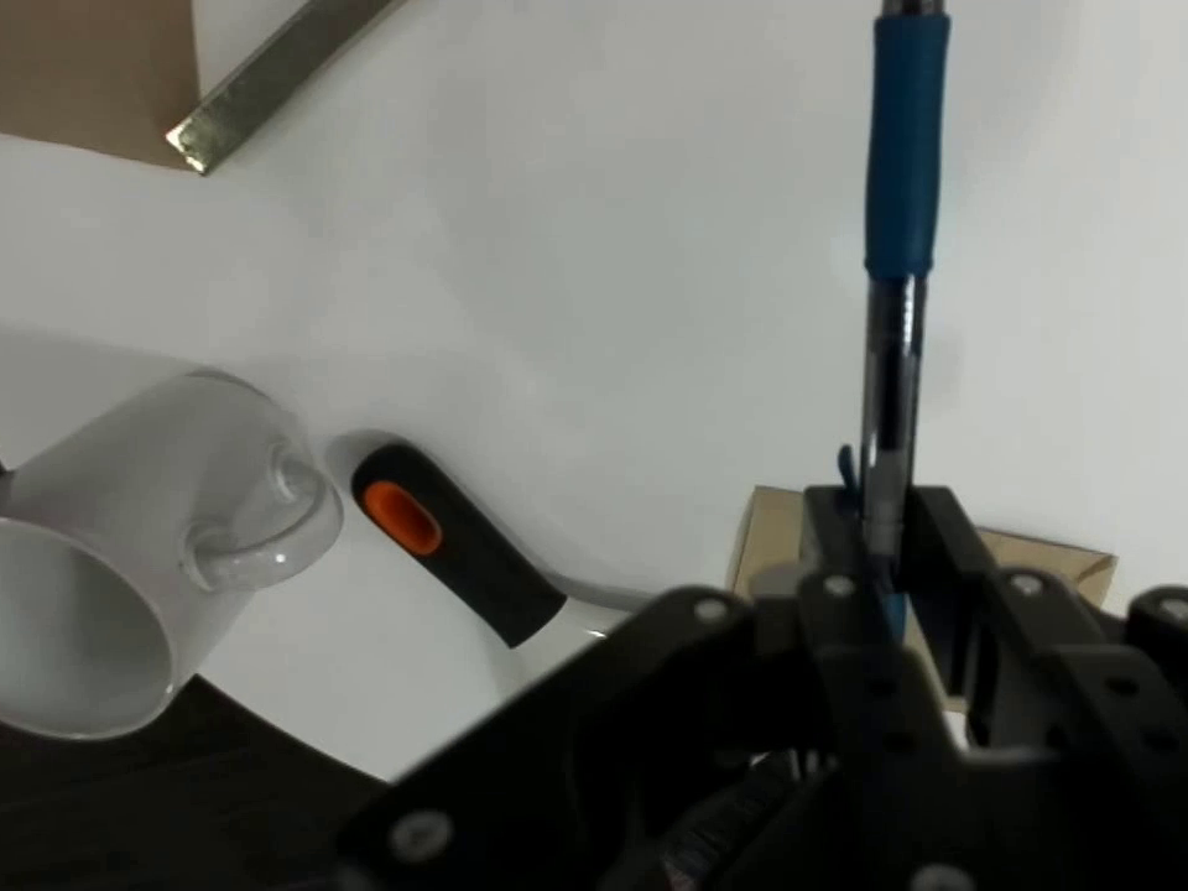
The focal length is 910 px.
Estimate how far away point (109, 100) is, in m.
0.33
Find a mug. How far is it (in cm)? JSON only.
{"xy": [111, 546], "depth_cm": 27.7}
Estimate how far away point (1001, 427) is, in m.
0.38
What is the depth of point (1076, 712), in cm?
9.4
